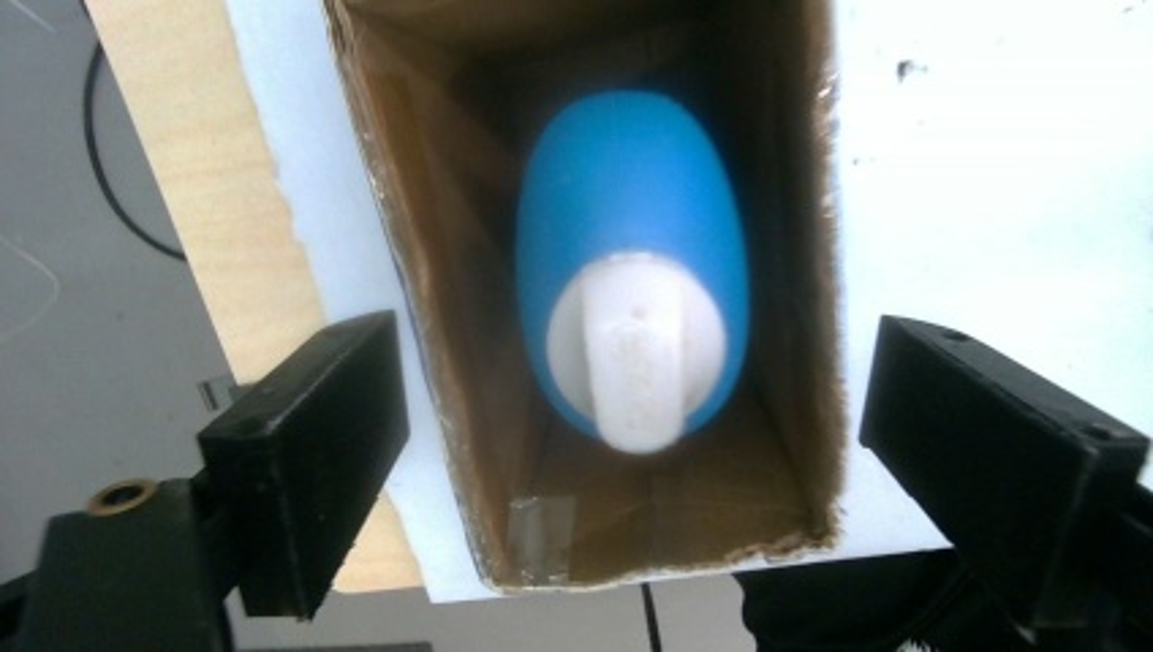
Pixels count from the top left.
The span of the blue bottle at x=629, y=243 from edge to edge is 1.9 inches.
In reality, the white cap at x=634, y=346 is 1.2 inches wide.
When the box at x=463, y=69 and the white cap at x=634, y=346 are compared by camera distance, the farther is the box.
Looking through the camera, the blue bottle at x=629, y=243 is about 4.5 inches away.
